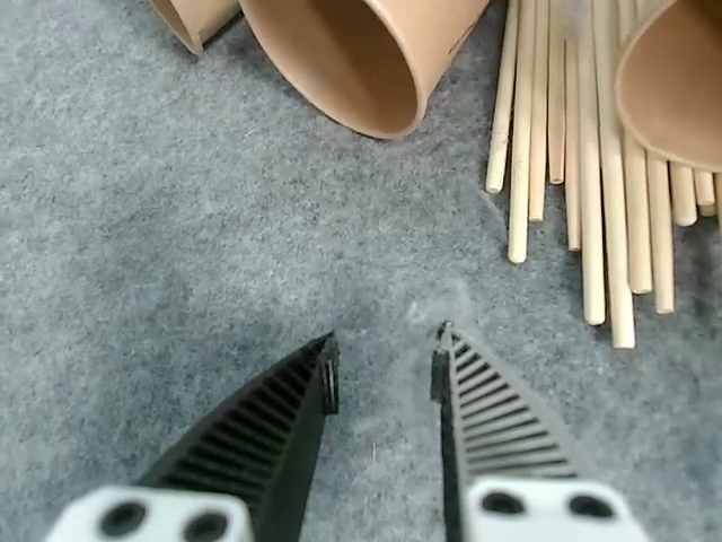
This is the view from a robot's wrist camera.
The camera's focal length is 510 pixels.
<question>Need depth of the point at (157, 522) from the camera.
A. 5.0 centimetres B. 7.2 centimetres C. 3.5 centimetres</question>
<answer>B</answer>
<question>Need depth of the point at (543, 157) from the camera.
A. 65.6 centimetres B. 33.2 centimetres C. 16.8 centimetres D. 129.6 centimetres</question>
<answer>C</answer>
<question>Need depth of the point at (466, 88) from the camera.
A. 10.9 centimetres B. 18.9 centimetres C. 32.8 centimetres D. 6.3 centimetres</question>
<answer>B</answer>
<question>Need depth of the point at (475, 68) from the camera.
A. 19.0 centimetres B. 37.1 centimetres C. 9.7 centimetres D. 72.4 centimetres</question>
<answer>A</answer>
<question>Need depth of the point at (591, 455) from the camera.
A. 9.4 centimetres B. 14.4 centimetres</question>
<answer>B</answer>
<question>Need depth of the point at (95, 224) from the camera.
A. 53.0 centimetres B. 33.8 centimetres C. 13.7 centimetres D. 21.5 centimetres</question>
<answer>D</answer>
